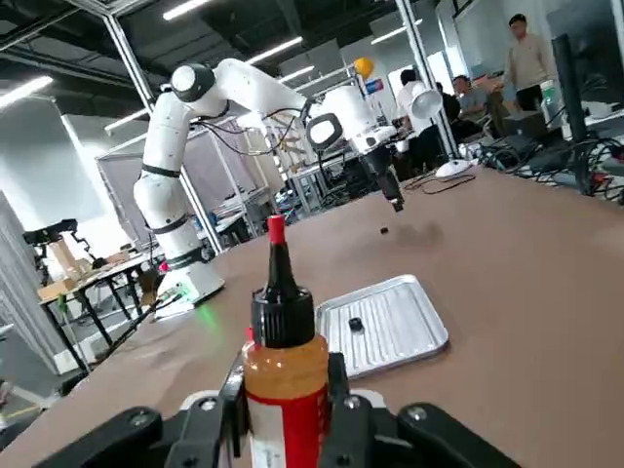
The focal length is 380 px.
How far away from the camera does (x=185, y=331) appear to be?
93.3cm

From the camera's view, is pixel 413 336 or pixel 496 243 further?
pixel 496 243

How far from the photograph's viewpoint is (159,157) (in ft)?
3.525

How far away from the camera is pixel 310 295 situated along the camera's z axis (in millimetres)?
132

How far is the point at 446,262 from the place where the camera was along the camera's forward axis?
28.53 inches

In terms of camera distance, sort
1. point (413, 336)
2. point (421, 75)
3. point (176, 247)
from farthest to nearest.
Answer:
1. point (421, 75)
2. point (176, 247)
3. point (413, 336)

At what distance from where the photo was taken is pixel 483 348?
45.8 centimetres

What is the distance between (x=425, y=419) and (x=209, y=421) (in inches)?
2.27

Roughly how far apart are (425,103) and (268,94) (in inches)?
25.34

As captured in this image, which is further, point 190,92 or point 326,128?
point 190,92

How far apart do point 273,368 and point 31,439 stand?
0.843 meters

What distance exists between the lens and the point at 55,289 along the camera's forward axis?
9.810ft

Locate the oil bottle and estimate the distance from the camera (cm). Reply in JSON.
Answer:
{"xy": [283, 370], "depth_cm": 12.2}

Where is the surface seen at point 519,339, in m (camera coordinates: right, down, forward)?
(0.245, 0.124, 0.446)

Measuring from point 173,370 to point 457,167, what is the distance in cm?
118.4

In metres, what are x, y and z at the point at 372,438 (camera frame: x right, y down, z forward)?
(0.015, 0.050, 0.093)

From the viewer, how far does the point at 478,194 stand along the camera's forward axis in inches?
42.11

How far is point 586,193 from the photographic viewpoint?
0.778m
